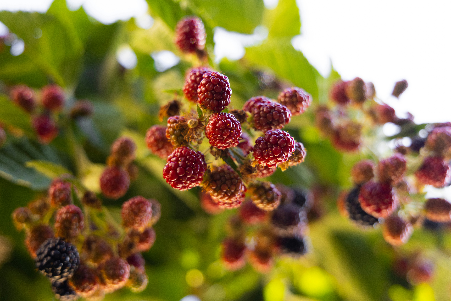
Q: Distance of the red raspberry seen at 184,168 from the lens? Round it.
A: 15 cm.
